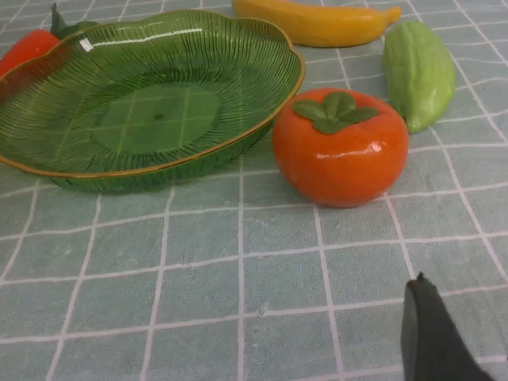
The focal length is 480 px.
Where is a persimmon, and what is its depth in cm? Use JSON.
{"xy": [340, 148], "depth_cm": 27.3}
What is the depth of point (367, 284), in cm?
26.6
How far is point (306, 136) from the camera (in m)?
0.283
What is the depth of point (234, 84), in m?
0.435
